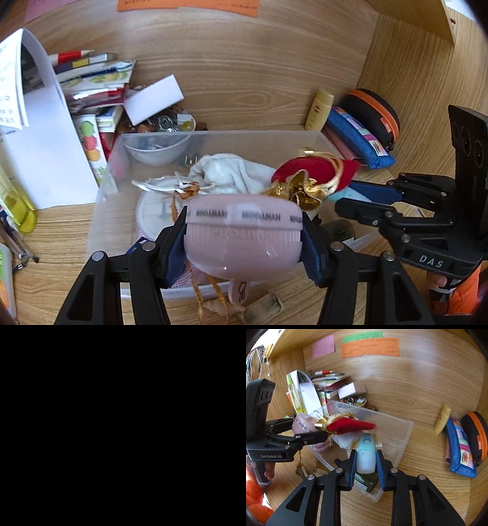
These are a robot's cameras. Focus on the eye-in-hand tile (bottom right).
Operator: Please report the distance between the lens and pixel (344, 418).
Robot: It's roughly 14.4 cm from the lens.
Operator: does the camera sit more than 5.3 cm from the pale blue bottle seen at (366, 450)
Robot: yes
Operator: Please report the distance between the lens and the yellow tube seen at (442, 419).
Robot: 20.6 cm.
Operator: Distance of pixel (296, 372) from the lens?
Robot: Estimated at 17.1 cm.
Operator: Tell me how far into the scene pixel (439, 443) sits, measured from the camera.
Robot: I'd estimate 21.9 cm.
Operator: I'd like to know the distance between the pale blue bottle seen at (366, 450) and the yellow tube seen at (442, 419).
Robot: I get 25.4 cm.
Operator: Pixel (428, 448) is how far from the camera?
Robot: I'd estimate 21.3 cm.
